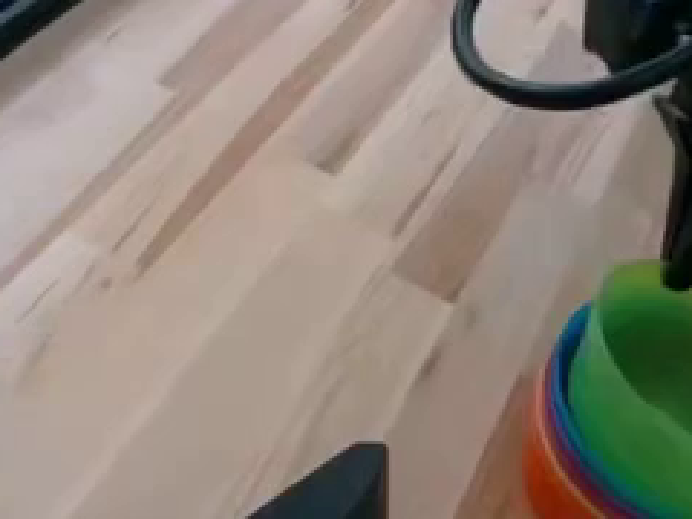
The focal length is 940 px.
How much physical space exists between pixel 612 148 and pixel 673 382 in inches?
9.28

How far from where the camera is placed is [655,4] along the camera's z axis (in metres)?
0.327

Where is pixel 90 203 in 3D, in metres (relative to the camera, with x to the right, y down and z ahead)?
(-0.120, -0.026, 0.473)

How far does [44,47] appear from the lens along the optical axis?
0.539 m

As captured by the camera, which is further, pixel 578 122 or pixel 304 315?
pixel 578 122

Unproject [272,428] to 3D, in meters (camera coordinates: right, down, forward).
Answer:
(-0.031, 0.073, 0.407)

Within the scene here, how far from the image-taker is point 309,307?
0.454 meters

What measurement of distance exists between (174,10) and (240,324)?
0.762ft

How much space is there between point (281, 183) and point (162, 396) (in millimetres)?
145

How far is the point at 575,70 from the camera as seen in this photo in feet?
2.050

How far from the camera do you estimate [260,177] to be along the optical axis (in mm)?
504

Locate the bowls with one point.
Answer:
[681,407]

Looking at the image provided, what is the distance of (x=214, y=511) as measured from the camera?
1.240 feet

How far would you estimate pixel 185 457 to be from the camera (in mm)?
392

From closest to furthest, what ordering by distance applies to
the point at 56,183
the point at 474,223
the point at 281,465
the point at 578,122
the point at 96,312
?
the point at 281,465 → the point at 96,312 → the point at 56,183 → the point at 474,223 → the point at 578,122

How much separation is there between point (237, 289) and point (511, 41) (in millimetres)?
290

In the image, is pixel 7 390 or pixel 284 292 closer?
pixel 7 390

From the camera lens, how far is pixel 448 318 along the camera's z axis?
46.3 cm
